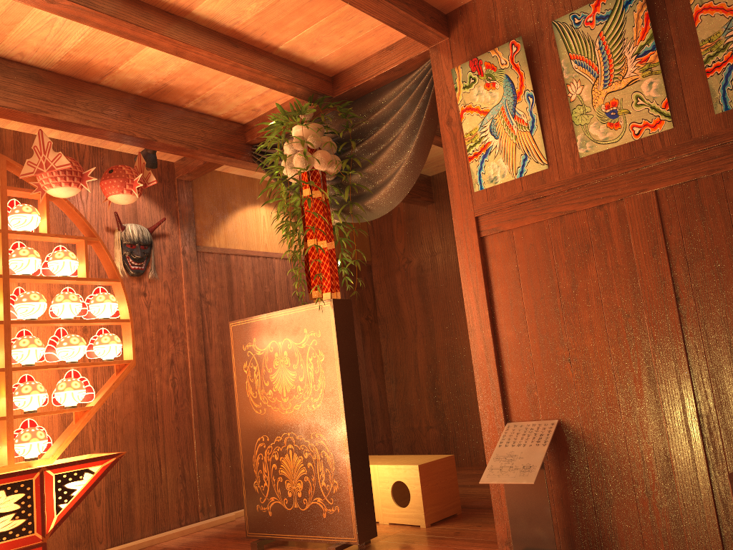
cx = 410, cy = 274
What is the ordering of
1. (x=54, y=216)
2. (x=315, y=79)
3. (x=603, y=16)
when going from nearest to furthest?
1. (x=603, y=16)
2. (x=315, y=79)
3. (x=54, y=216)

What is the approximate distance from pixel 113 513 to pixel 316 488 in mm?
1462

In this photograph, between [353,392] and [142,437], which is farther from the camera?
[142,437]

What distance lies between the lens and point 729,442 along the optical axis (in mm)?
2265

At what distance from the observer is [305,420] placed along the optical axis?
10.7 feet

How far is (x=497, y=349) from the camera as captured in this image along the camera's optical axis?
287cm

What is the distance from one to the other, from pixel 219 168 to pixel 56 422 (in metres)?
2.12

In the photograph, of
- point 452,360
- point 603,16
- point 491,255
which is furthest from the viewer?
point 452,360

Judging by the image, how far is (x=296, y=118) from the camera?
11.5ft

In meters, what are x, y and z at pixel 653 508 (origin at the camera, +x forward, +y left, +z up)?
(2.42, -0.93, -0.89)

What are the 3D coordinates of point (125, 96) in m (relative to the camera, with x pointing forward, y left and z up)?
(3.46, 1.56, 0.98)

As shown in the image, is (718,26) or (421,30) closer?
(718,26)

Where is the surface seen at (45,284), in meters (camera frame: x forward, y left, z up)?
(3.73, 2.15, -0.06)

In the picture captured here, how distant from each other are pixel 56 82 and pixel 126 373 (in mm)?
1524

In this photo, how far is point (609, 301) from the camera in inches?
101

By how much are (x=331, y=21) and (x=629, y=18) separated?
1378 mm

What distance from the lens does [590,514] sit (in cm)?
257

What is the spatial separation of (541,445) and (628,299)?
0.68m

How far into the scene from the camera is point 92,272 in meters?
3.96

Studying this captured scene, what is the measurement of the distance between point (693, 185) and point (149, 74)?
2.70 meters

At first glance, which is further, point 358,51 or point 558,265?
point 358,51

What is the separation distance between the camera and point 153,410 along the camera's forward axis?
4096mm

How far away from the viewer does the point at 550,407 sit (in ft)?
8.87
